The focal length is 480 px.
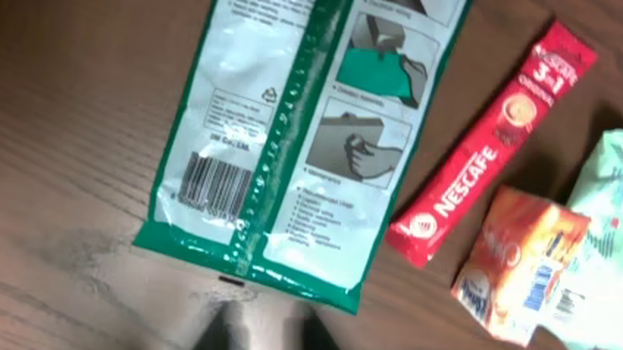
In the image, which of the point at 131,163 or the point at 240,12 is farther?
the point at 131,163

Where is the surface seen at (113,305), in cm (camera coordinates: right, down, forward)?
(-12.3, 8.1, 28.9)

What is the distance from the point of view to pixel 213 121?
0.262 m

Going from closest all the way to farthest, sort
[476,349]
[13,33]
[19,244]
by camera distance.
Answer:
[13,33] → [19,244] → [476,349]

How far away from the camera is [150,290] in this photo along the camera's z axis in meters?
0.289

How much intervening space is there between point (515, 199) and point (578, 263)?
0.053 metres

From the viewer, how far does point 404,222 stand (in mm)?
286

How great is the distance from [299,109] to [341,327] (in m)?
0.140

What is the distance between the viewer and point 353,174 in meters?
0.268

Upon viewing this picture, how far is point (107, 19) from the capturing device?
0.256 meters

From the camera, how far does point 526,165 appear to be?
296 millimetres

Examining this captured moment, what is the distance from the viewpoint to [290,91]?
260 millimetres

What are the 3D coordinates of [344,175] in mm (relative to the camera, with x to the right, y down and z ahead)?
(17, 0, 267)

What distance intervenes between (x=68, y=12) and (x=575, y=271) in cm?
32.2

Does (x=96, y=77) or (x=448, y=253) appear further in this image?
(x=448, y=253)

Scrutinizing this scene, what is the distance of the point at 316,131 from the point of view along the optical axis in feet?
0.860

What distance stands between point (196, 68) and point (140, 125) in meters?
0.048

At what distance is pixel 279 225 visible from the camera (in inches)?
10.64

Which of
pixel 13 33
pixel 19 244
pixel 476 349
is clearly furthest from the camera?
pixel 476 349

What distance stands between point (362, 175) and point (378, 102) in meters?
0.041

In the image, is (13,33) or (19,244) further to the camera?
(19,244)

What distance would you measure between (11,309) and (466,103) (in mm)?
305

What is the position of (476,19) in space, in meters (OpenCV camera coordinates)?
(0.092, -0.088, 0.277)
